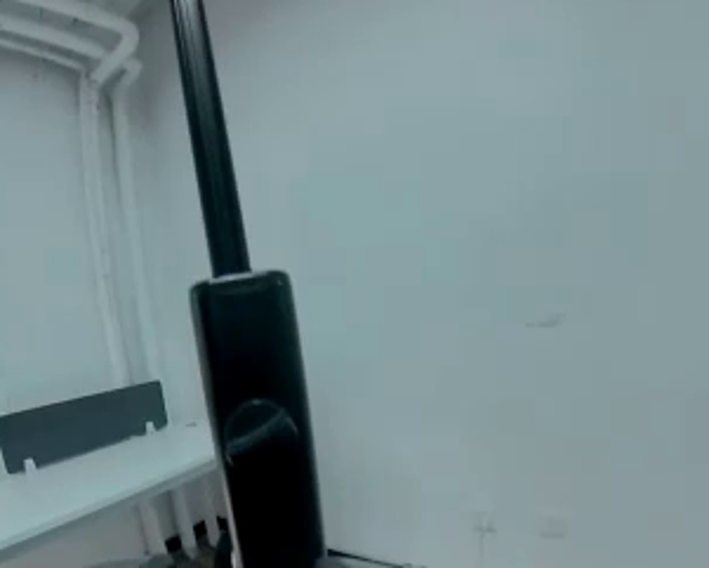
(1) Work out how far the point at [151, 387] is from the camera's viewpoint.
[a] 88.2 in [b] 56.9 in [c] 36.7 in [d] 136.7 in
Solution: [b] 56.9 in
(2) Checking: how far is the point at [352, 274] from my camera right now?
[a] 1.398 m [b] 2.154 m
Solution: [a] 1.398 m
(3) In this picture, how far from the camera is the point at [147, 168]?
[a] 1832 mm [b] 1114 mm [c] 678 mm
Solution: [a] 1832 mm
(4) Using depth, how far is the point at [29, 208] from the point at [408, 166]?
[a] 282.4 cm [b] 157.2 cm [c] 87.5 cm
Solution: [b] 157.2 cm
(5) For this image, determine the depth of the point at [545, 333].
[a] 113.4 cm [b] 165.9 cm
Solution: [a] 113.4 cm
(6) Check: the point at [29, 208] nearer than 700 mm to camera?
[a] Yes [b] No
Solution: [b] No
